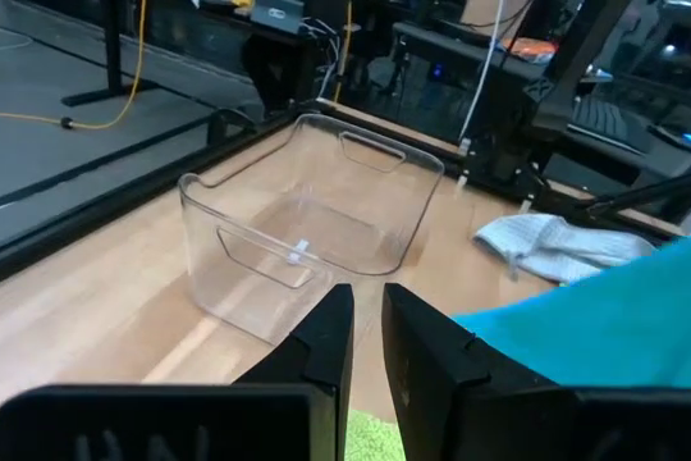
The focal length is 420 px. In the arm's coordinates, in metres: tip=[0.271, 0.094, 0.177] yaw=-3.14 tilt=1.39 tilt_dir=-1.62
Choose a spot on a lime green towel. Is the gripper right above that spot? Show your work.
Lime green towel: at (373, 436)
Where the gripper would land: below the image
Gap right in the image ≈ 0.054 m
Gap up in the image ≈ 0.063 m
Image right, in the arm's axes = (cos(yaw), sin(yaw)) = (cos(-3.14), sin(-3.14)) = (-1.000, -0.002)
Image up, in the arm's axes = (-sin(yaw), cos(yaw)) = (0.002, -1.000)
Move = gap right × image right + gap up × image up = 0.054 × (-1.000, -0.002) + 0.063 × (0.002, -1.000) = (-0.054, -0.063) m
Goal = tip + move = (0.271, 0.094) + (-0.054, -0.063) = (0.217, 0.031) m
Length of the move = √((-0.054)² + (-0.063)²) = 0.083 m
Lined up (within 0.02 m)? 0.083 ≥ 0.02, so no
